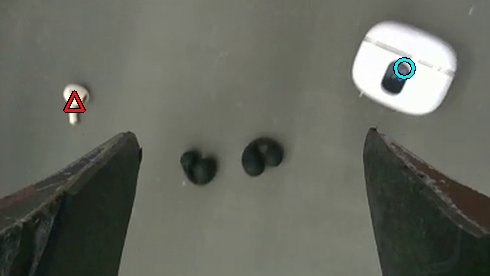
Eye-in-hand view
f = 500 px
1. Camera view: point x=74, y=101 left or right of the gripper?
Left
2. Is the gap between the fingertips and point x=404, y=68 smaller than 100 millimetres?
No
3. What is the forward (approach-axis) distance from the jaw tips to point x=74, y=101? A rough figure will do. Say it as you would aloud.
One hundred fifty millimetres
